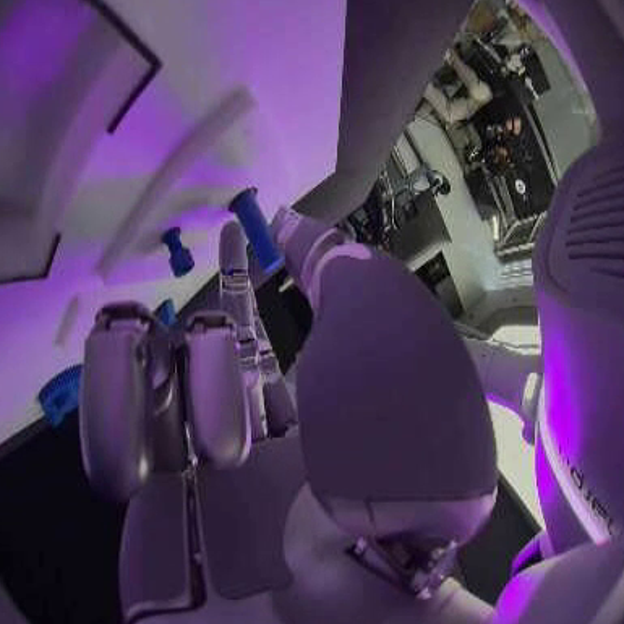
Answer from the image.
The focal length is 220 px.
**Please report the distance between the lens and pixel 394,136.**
234mm

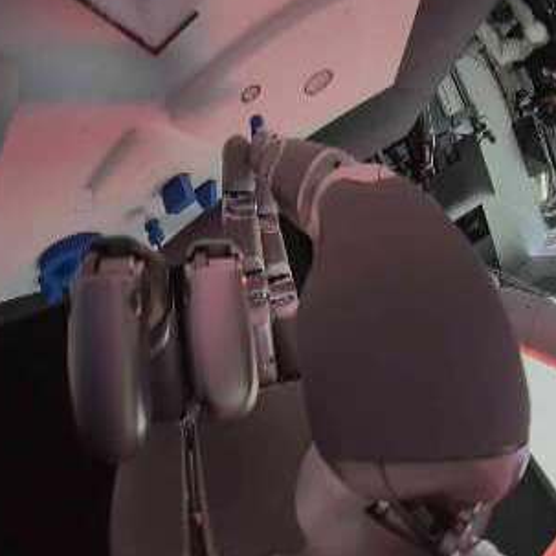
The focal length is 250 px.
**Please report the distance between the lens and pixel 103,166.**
116mm

